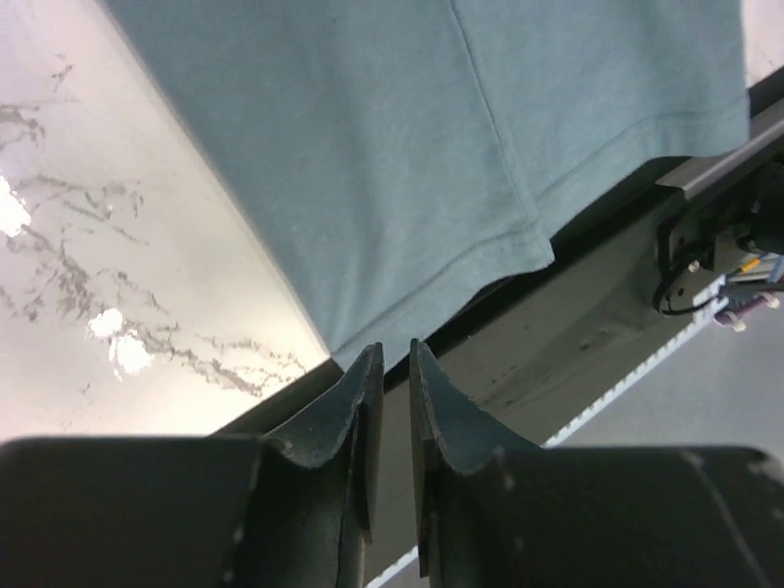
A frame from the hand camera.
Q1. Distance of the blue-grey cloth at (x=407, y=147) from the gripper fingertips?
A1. Around 89 millimeters

